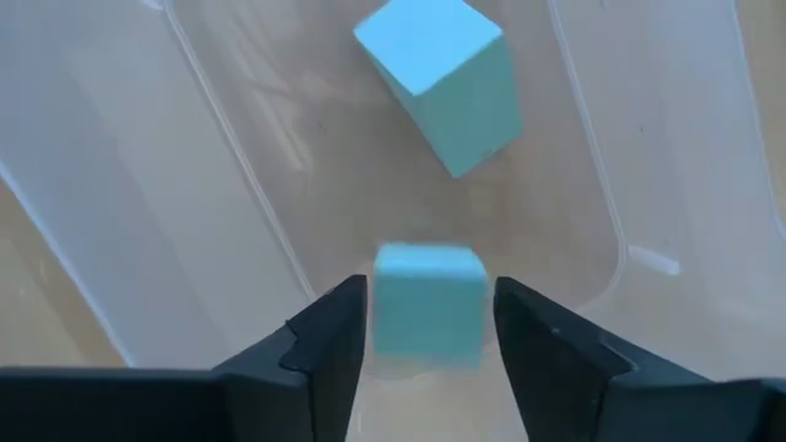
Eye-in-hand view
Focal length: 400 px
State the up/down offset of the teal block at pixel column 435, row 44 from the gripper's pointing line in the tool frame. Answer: Up: 66 mm
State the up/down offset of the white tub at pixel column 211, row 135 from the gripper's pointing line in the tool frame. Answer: Up: 38 mm
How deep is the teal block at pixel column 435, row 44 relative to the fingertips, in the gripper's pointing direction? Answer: 29 mm
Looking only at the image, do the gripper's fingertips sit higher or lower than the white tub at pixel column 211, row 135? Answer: Lower
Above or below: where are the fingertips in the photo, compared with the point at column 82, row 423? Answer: Above
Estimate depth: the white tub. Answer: 139 mm
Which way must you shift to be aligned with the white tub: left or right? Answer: Left
